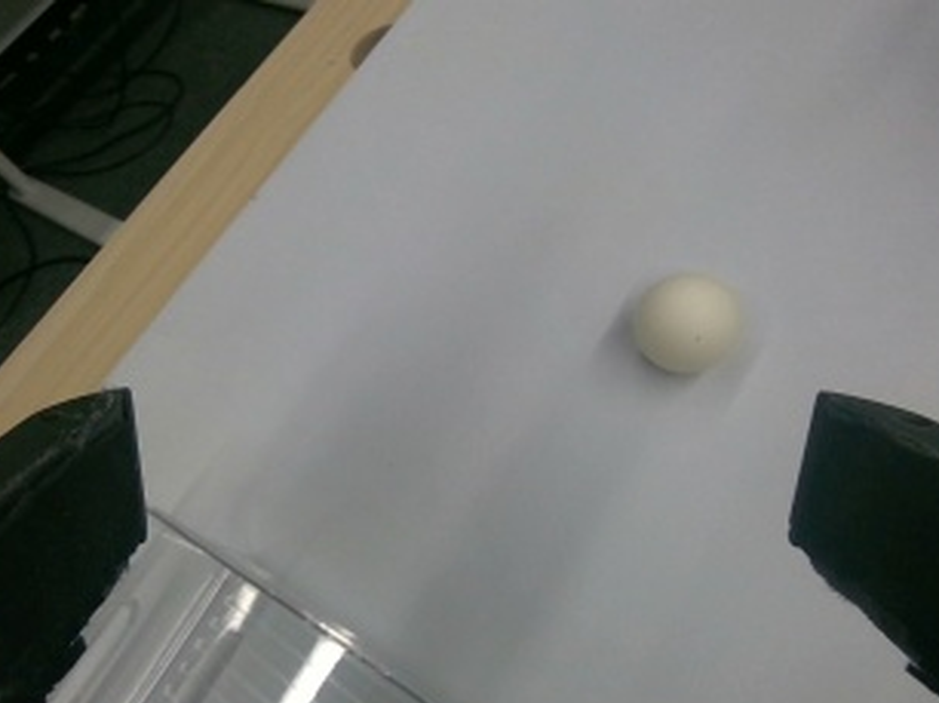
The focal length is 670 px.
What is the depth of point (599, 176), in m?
0.33
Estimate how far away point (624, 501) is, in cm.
25.9
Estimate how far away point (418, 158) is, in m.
0.37
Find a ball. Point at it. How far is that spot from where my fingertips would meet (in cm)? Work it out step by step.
Where the fingertips would meet: pixel (468, 406), depth ≈ 11.2 cm
Ball: pixel (685, 323), depth ≈ 24.6 cm
Ahead = object depth - fingertip depth = 24.6 - 11.2 = 13.4 cm
Right of the fingertips ≈ 9.4 cm
Down from the fingertips ≈ -2.3 cm
Distance = √(ahead² + right² + down²) = √(13.4² + 9.4² + (-2.3)²) = 16.5 cm
